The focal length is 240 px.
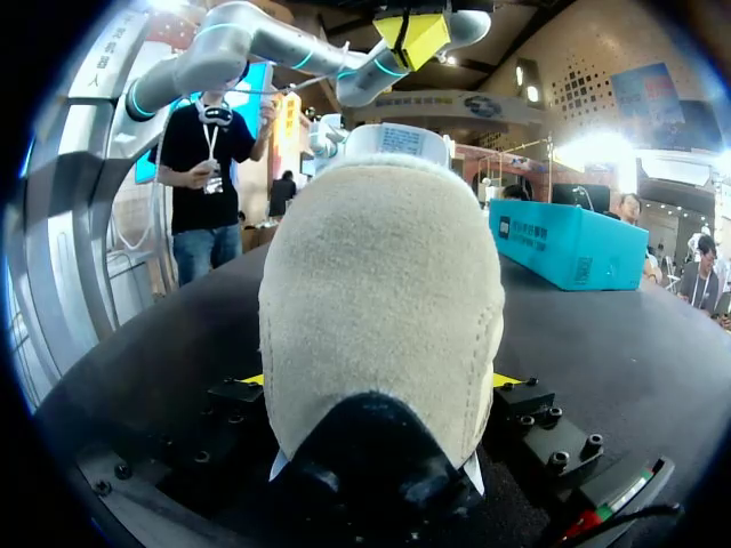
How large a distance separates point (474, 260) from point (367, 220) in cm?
2.7

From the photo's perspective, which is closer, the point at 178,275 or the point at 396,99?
the point at 178,275

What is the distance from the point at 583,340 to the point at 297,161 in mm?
5401

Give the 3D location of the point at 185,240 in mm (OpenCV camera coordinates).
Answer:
(-806, -167, 734)

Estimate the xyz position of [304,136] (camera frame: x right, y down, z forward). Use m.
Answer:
(-1.788, -3.340, 4.625)

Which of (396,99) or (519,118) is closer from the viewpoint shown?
(519,118)

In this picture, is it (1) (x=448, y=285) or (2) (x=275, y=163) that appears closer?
(1) (x=448, y=285)

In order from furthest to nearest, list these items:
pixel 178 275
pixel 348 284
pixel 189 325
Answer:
pixel 178 275
pixel 189 325
pixel 348 284

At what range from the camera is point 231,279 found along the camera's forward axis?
1.137ft

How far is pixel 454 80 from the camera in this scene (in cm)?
468.8

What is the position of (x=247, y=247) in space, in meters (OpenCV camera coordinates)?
(-1.046, -0.263, 1.651)

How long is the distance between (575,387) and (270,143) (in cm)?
502.2

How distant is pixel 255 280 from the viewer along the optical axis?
13.46 inches

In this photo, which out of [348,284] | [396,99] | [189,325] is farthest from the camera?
[396,99]

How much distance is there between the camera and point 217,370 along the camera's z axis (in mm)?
146

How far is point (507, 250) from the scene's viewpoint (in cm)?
52.3

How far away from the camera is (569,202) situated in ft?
14.338

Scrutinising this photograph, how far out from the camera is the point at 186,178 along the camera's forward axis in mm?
620

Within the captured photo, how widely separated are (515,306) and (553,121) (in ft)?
22.280

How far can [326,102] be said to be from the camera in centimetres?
516.5

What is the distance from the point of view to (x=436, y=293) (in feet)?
0.166

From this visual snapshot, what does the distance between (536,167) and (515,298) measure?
21.433 feet

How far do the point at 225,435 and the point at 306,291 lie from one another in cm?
5.2
